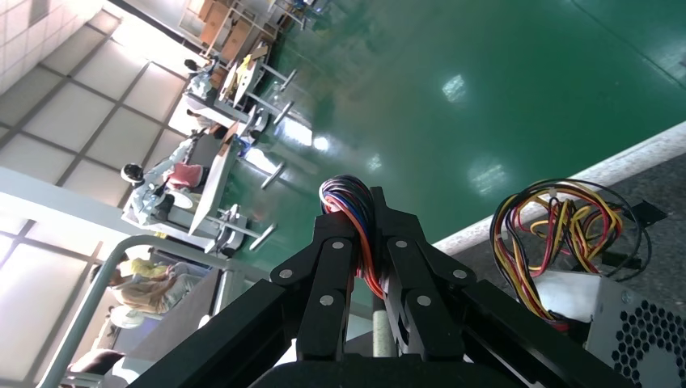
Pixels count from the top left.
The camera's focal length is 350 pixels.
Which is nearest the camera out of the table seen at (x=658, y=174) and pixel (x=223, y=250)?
the table seen at (x=658, y=174)
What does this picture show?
A black gripper holds a bundle of coloured wires near a metal unit with cables, in a large room where people sit at tables in the background.
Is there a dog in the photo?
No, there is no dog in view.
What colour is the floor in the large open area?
The floor is green.
